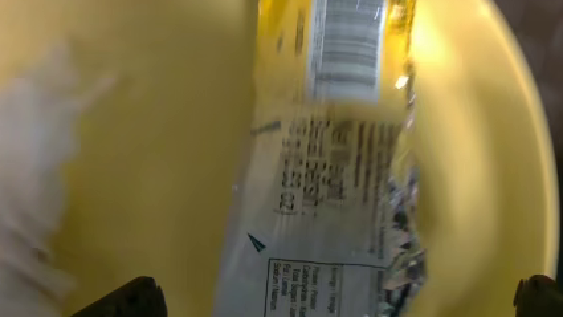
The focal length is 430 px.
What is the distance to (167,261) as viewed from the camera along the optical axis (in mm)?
123

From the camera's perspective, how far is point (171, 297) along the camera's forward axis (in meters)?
0.122

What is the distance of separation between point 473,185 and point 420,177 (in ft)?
0.050

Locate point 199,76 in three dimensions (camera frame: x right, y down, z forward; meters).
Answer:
(-0.023, -0.024, 0.127)

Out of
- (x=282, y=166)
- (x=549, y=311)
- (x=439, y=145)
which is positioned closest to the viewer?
(x=549, y=311)

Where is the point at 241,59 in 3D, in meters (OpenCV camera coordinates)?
(-0.011, -0.029, 0.126)

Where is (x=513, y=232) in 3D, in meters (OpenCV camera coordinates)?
(0.063, 0.020, 0.110)

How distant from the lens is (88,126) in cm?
12.5

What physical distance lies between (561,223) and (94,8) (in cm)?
15.5

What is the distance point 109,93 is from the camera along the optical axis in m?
0.125

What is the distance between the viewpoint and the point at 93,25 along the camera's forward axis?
0.123m

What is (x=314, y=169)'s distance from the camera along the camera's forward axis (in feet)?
0.321

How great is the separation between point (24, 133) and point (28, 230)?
0.99 inches

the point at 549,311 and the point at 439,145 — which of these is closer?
the point at 549,311

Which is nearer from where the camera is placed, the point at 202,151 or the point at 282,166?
the point at 282,166

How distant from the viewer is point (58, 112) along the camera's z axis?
0.403 ft

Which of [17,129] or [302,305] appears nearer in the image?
[302,305]

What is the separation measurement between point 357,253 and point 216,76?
0.214ft

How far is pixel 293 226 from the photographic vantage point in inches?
3.84

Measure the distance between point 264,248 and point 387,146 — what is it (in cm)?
3.6

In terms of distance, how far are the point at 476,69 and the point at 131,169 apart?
0.327ft

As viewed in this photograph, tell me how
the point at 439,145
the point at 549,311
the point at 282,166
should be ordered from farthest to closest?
the point at 439,145 > the point at 282,166 > the point at 549,311

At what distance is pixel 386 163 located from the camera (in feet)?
0.317
